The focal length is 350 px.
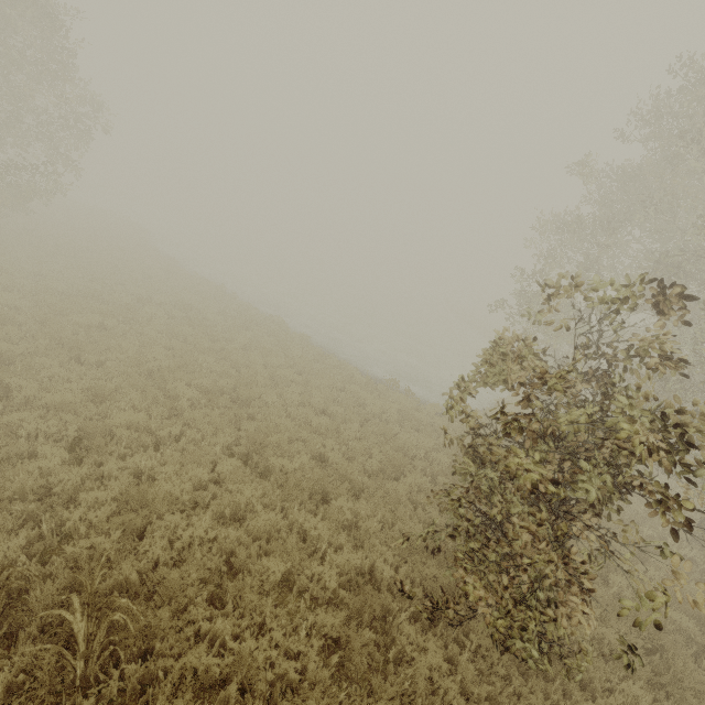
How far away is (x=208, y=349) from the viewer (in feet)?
42.9

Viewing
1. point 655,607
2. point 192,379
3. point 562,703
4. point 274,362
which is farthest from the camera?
point 274,362

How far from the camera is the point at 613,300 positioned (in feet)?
12.7

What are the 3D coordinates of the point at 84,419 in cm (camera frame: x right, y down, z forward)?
(-602, 149, 791)

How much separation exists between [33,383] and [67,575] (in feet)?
16.1

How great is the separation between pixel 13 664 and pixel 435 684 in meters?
5.16

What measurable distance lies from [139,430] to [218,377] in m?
3.55

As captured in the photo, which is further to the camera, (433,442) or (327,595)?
(433,442)

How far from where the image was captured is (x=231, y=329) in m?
15.6

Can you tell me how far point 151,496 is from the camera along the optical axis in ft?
19.9

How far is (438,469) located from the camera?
9969 millimetres

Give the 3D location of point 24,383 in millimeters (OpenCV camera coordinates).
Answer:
(-7212, 691, 7758)

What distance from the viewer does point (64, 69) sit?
1557 cm

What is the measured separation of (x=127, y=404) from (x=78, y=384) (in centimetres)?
117

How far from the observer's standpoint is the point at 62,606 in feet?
15.5

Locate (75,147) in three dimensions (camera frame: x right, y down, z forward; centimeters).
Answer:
(-1425, -1056, 1812)

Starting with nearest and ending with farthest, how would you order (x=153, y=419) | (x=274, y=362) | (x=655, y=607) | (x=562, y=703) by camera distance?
1. (x=655, y=607)
2. (x=562, y=703)
3. (x=153, y=419)
4. (x=274, y=362)

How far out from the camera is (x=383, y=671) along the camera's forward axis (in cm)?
519

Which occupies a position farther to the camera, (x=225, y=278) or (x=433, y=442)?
(x=225, y=278)

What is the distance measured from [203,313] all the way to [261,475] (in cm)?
1086

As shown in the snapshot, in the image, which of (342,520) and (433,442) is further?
(433,442)

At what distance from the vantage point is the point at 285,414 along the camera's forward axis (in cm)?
1038

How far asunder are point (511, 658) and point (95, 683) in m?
5.86
